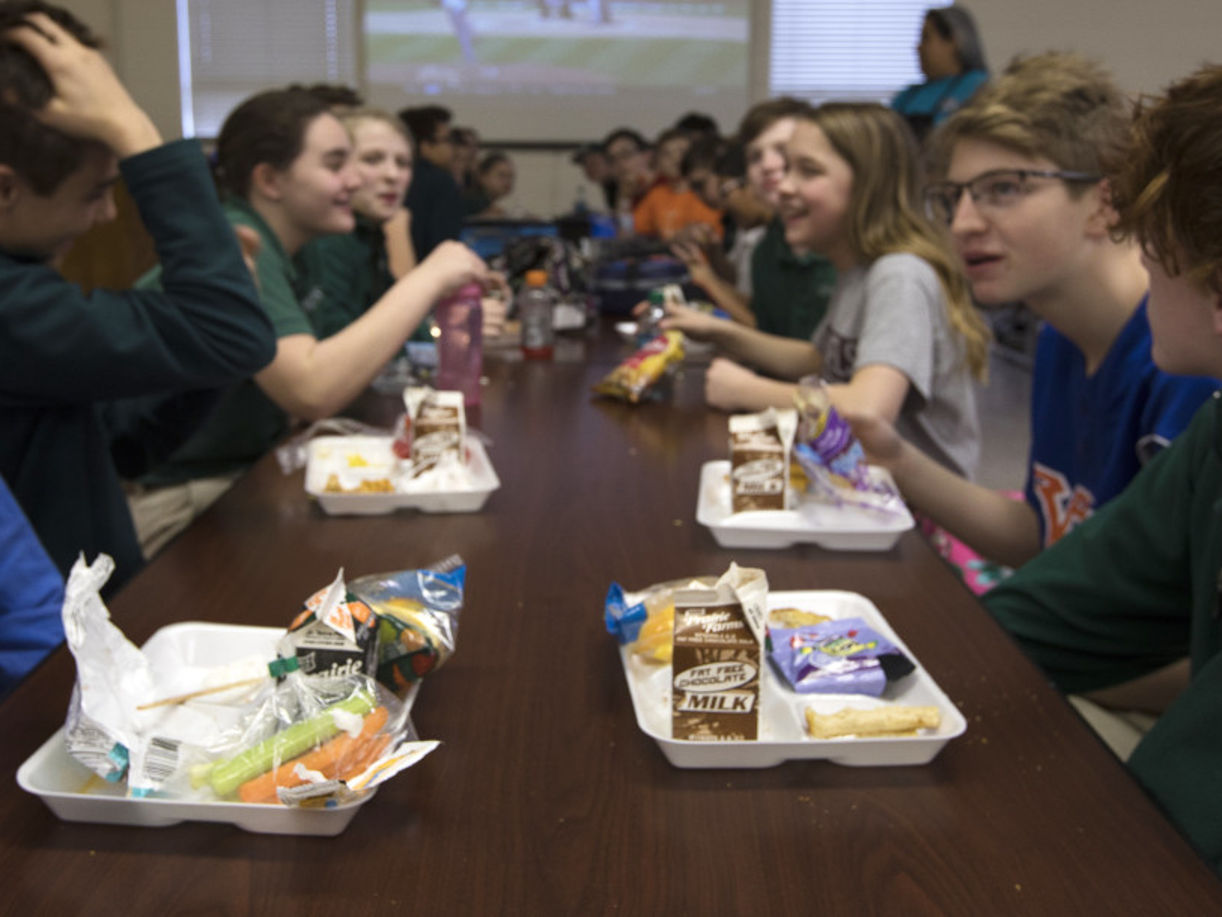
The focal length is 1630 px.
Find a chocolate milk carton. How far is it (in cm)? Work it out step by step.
Pixel: (718, 658)
Edges: (709, 740), (733, 563)
Size in the image = √((733 - 709)² + (740 - 563)²) = 179 px
Physical size ≈ 10.3 cm
Distance from the camera = focal length × physical size / size in the image = 1630 × 10.3 / 179 = 93.8 cm
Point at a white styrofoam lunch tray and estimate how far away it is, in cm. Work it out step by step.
Pixel: (166, 812)
Edges: (21, 788), (367, 797)
Size in the image = √((367 - 21)² + (797 - 788)²) = 346 px
Physical size ≈ 19.5 cm
Distance from the camera = focal length × physical size / size in the image = 1630 × 19.5 / 346 = 91.9 cm
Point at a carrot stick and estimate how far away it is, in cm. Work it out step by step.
Pixel: (313, 761)
Edges: (241, 800), (389, 714)
Size in the image = √((389 - 241)² + (800 - 714)²) = 171 px
Physical size ≈ 9.4 cm
Distance from the camera = focal length × physical size / size in the image = 1630 × 9.4 / 171 = 89.6 cm
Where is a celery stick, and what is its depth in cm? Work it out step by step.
Pixel: (285, 744)
Edges: (212, 785), (372, 696)
Size in the image = √((372 - 212)² + (785 - 696)²) = 183 px
Physical size ≈ 10.2 cm
Distance from the camera = focal length × physical size / size in the image = 1630 × 10.2 / 183 = 90.9 cm
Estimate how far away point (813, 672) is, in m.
1.038
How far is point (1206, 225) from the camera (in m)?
1.041
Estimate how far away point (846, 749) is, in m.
0.955
